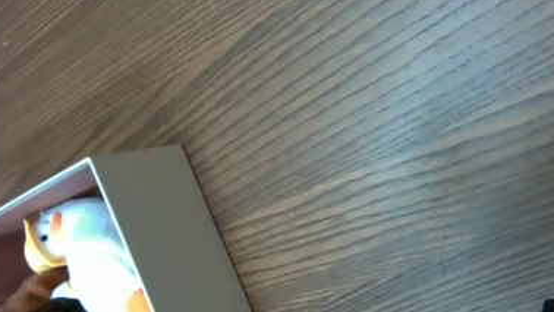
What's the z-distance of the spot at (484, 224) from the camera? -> 28.1 cm
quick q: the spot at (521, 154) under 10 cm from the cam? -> no
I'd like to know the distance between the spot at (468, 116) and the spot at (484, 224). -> 6.6 cm
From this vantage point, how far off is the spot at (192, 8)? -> 35.0 cm
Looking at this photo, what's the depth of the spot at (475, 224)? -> 28.3 cm
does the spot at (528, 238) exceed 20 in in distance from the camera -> no
